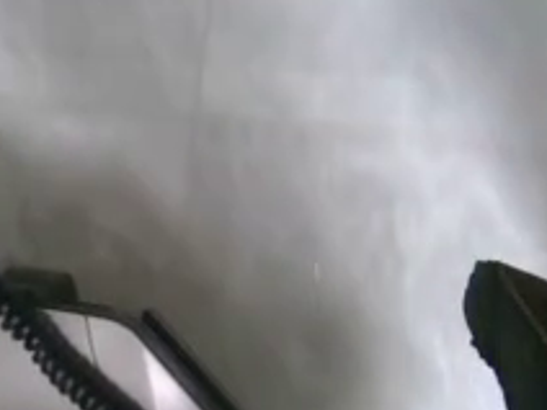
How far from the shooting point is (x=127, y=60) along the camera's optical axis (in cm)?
71.8

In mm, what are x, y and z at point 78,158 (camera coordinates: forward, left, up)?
(720, 168, 41)

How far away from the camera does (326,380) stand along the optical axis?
723 millimetres

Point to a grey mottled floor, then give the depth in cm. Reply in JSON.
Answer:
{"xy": [122, 19], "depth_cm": 71.9}

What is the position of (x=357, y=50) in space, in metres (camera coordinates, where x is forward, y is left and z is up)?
(0.709, -0.060, 0.120)

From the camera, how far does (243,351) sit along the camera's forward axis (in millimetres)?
724

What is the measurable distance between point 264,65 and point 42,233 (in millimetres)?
234

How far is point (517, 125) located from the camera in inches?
27.65

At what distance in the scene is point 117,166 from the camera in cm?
71.8

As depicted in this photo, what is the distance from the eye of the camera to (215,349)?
72.5cm

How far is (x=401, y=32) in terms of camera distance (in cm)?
70.8

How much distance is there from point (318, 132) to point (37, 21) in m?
0.257

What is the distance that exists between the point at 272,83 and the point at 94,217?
18.4 centimetres

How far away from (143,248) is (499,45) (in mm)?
316

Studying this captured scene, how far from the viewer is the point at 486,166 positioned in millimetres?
704
